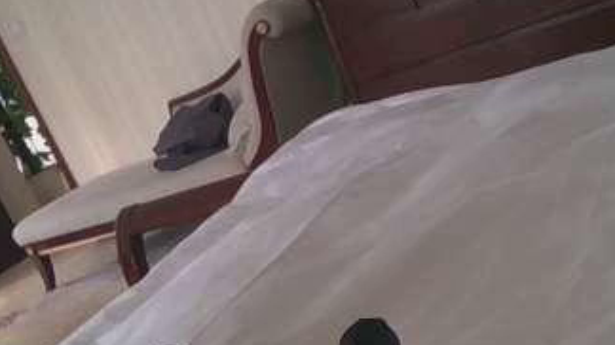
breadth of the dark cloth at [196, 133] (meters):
0.4
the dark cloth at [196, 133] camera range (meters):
3.3
